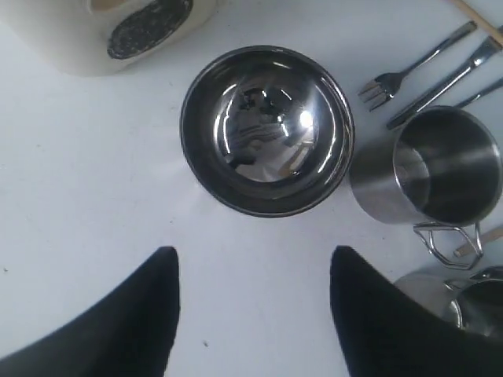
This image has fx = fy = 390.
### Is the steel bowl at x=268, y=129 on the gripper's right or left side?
right

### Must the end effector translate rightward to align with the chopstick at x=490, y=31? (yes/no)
yes

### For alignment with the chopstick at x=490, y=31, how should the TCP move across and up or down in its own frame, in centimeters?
right by 23.0 cm and up by 6.6 cm

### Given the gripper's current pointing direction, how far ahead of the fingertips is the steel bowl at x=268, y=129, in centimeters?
roughly 16.9 cm

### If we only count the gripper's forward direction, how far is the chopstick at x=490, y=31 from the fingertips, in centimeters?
roughly 30.0 cm

